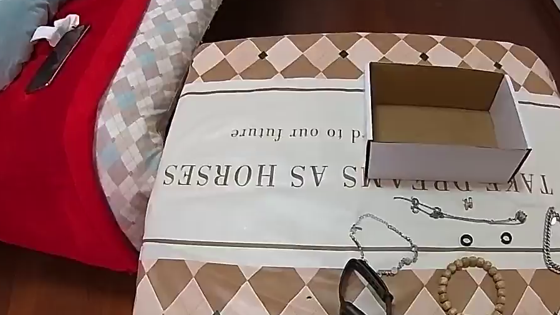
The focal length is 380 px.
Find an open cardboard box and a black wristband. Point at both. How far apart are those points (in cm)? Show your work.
Open cardboard box: at (443, 121), depth ≈ 47.2 cm
Black wristband: at (364, 299), depth ≈ 37.8 cm
Offset across the image ≈ 23.5 cm
Depth offset = 47.2 − 37.8 = 9.4 cm
Straight-line distance = √(offset across the image² + depth offset²) = √(23.5² + 9.4²) = 25.3 cm
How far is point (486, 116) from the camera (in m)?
0.476
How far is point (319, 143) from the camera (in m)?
0.463
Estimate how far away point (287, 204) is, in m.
0.428
